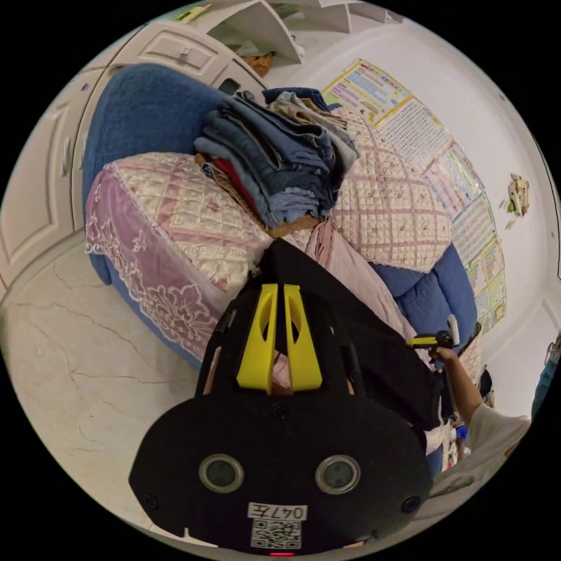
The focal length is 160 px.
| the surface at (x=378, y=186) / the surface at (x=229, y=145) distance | 179.7 centimetres. |
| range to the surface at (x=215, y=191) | 83.7 centimetres. |
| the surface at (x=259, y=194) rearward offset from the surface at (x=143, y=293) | 23.4 centimetres. |
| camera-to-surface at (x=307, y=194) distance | 102.9 centimetres. |
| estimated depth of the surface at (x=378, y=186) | 163.4 centimetres. |
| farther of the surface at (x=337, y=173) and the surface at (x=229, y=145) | The surface at (x=337, y=173). |
